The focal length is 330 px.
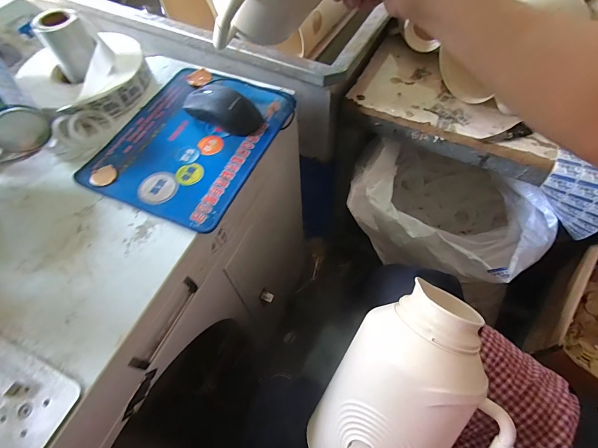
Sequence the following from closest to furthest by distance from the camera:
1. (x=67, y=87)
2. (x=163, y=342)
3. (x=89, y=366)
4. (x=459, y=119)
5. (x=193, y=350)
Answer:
(x=89, y=366) < (x=163, y=342) < (x=67, y=87) < (x=459, y=119) < (x=193, y=350)

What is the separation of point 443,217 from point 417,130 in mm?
317

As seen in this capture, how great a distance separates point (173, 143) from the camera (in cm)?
44.8

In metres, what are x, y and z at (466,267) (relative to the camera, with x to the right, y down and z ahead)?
(0.308, 0.080, 0.597)

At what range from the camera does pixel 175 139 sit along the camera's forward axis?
45.3 cm

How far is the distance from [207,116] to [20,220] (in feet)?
0.86

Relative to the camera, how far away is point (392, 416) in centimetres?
29.5

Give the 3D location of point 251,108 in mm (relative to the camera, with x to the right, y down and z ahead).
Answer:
(-67, -163, 459)

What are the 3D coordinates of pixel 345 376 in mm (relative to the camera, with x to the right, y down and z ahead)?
(50, 165, 352)

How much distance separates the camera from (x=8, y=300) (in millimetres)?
347

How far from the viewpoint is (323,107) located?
572mm

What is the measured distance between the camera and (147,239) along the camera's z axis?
0.38m

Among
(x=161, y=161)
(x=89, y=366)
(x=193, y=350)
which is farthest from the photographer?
(x=193, y=350)

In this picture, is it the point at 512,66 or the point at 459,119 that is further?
the point at 459,119

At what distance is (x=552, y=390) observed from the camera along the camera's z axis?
41.6 centimetres

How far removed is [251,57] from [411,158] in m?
0.50

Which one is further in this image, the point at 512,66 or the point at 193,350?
the point at 193,350

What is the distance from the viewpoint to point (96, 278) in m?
0.35

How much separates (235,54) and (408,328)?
492mm

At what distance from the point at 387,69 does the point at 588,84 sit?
436mm

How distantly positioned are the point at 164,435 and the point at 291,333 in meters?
0.41

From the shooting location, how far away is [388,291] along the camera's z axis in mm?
464

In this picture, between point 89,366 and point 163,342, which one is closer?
point 89,366
